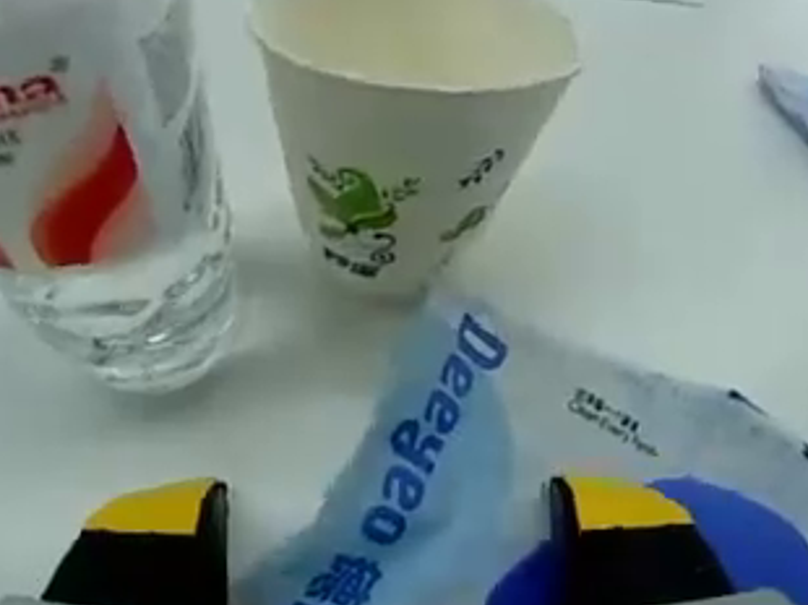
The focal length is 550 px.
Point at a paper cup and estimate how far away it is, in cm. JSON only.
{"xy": [439, 40], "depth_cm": 13.6}
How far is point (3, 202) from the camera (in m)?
0.068
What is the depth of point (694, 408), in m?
0.132
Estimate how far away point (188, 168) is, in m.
0.089
